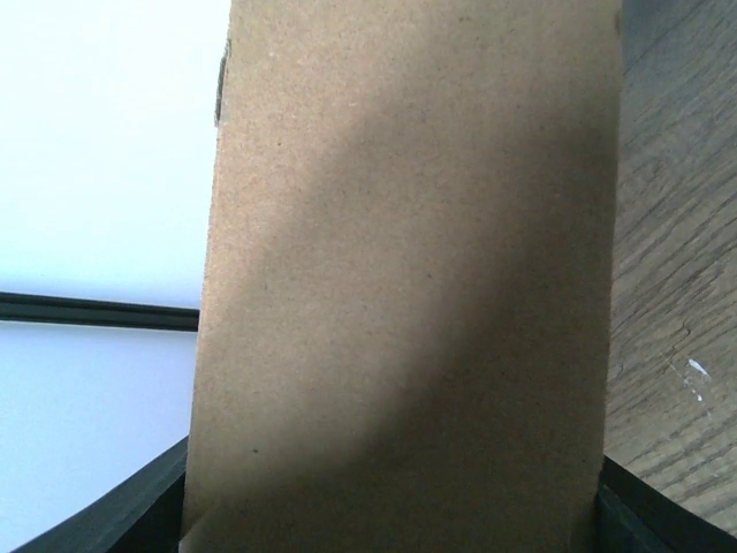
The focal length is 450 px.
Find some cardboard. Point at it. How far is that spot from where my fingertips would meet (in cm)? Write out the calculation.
Where the fingertips would meet: pixel (376, 444), depth ≈ 9.5 cm
Cardboard: pixel (405, 323), depth ≈ 6.3 cm
Ahead = object depth - fingertip depth = 6.3 - 9.5 = -3.2 cm
Right of the fingertips ≈ 0.4 cm
Down from the fingertips ≈ -2.9 cm
Total distance = √(ahead² + right² + down²) = √((-3.2)² + 0.4² + (-2.9)²) = 4.3 cm
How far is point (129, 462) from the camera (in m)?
0.593
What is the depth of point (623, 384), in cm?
28.9
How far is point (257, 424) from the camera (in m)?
0.062
